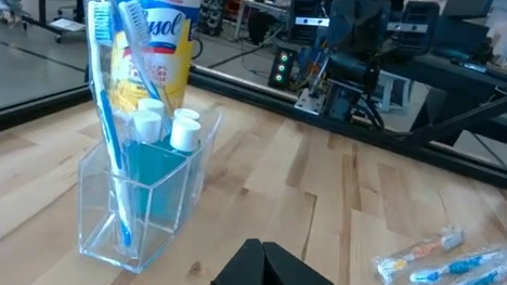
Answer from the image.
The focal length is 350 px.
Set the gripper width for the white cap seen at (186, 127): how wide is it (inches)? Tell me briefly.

The white cap seen at (186, 127) measures 0.9 inches across.

